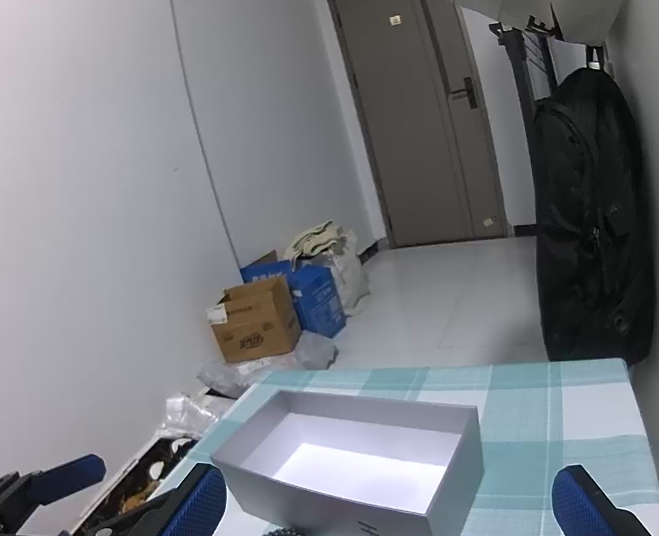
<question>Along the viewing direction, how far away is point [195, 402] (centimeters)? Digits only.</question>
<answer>112.8</answer>
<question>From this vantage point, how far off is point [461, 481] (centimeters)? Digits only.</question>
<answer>20.0</answer>
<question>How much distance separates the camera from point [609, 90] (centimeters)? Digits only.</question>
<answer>37.0</answer>
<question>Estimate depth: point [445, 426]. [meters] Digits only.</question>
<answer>0.249</answer>
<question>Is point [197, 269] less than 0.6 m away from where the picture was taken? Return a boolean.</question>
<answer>False</answer>
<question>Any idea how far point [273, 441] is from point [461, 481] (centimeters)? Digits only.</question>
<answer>17.8</answer>
